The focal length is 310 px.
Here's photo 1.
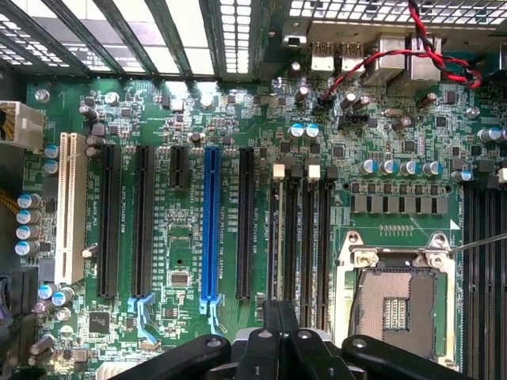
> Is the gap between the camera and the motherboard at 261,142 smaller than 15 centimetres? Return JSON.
{"estimate": false}
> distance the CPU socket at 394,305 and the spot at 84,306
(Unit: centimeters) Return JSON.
{"estimate_cm": 19}
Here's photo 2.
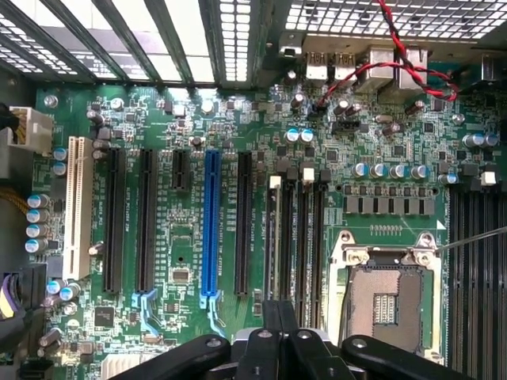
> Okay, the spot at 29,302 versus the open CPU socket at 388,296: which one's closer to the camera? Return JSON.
{"estimate": "spot at 29,302"}
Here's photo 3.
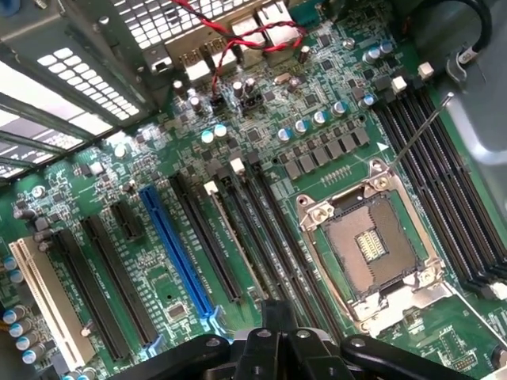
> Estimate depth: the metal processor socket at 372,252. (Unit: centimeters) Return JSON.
{"estimate_cm": 21}
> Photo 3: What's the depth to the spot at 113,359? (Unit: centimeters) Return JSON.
{"estimate_cm": 19}
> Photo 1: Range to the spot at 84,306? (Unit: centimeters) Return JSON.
{"estimate_cm": 19}
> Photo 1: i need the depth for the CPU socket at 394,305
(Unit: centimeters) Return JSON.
{"estimate_cm": 19}
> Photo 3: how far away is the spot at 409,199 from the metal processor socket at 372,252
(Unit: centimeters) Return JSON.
{"estimate_cm": 4}
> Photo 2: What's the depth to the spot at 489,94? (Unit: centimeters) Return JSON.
{"estimate_cm": 21}
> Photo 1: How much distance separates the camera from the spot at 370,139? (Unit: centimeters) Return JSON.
{"estimate_cm": 20}
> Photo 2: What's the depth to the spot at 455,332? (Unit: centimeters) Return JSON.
{"estimate_cm": 21}
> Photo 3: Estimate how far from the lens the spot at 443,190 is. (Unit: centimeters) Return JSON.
{"estimate_cm": 21}
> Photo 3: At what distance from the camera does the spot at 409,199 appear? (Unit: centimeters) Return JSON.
{"estimate_cm": 21}
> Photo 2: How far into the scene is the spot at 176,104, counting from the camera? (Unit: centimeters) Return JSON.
{"estimate_cm": 20}
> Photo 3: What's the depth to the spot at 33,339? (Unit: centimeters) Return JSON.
{"estimate_cm": 19}
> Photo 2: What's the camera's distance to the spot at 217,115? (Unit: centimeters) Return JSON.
{"estimate_cm": 21}
